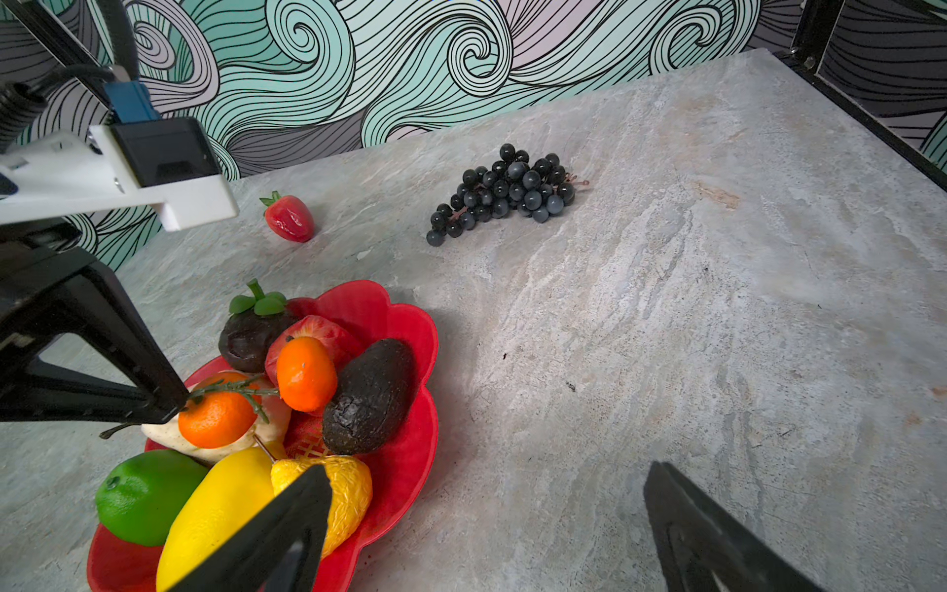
(1) Width of the strawberry please. [cm]
Solution: 5.8 centimeters.
(2) Give the depth of the strawberry relative to the camera. [cm]
Solution: 47.7 centimeters.
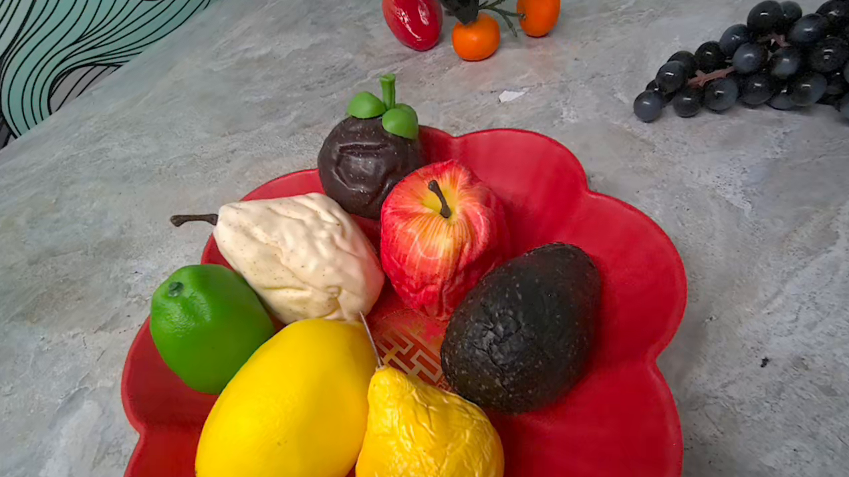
(3) Width of the pale beige pear at <299, 258> please. [cm]
Solution: 7.8 centimeters.
(4) Give the depth of the smooth yellow lemon relative to the camera. [cm]
Solution: 17.1 centimeters.
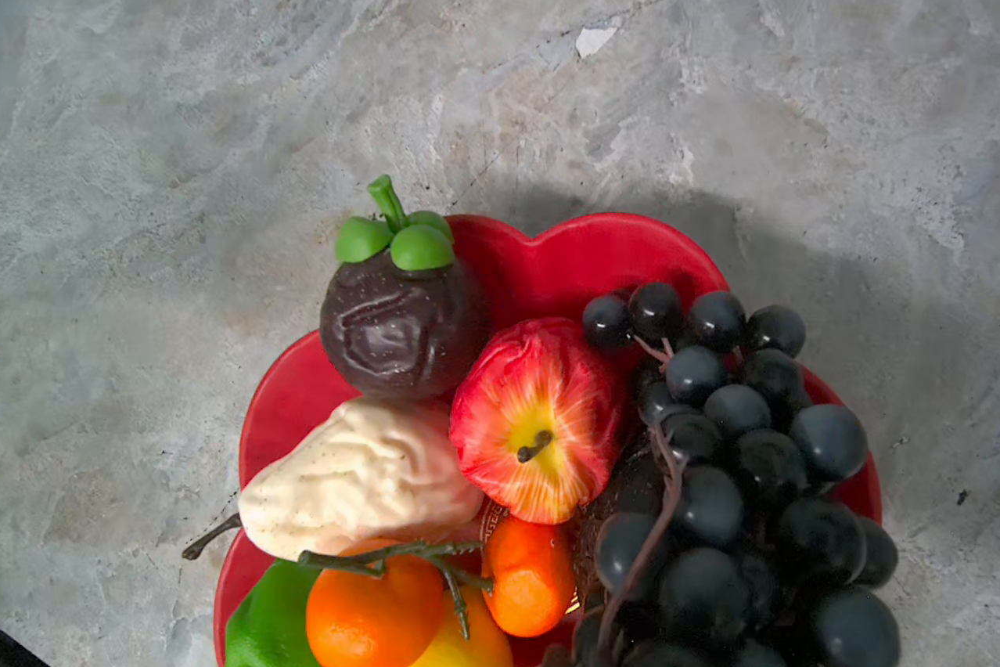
(5) Give the depth of the dark mangosteen relative to the camera. [cm]
Solution: 17.8 centimeters.
